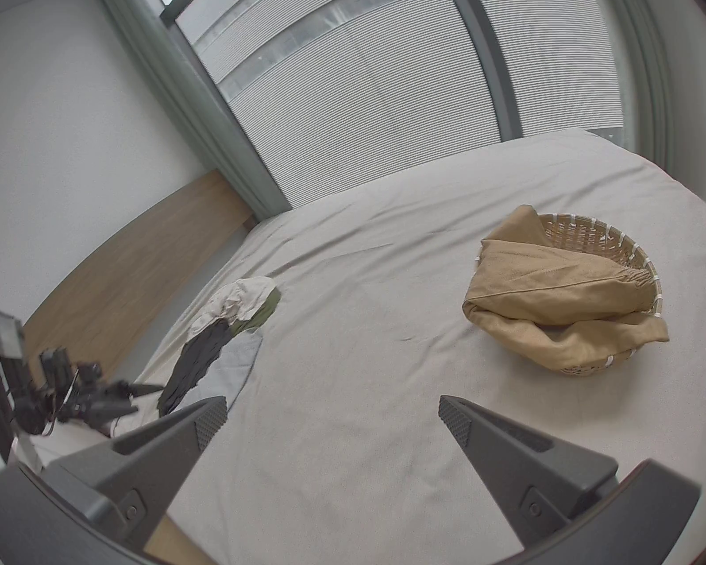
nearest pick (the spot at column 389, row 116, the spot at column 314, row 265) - the spot at column 314, row 265
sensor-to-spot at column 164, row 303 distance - 834 millimetres
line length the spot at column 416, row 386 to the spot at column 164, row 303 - 1079 millimetres
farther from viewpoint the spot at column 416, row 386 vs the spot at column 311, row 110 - the spot at column 311, row 110
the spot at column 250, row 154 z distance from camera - 1180 millimetres
